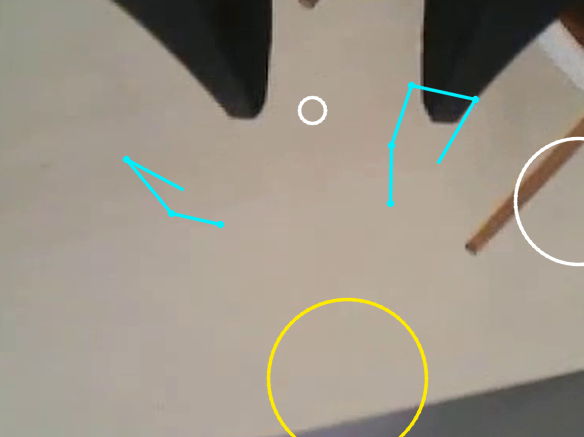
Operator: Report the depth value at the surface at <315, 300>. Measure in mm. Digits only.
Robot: 389
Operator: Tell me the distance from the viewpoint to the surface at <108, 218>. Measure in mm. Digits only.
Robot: 360
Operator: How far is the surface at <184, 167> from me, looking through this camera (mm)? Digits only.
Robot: 353
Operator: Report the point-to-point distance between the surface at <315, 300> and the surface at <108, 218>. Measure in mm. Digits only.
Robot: 107
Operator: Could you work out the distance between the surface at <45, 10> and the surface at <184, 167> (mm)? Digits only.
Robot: 83
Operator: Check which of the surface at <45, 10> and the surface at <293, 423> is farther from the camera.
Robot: surface at <293, 423>
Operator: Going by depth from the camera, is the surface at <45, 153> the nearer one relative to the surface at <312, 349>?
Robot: yes
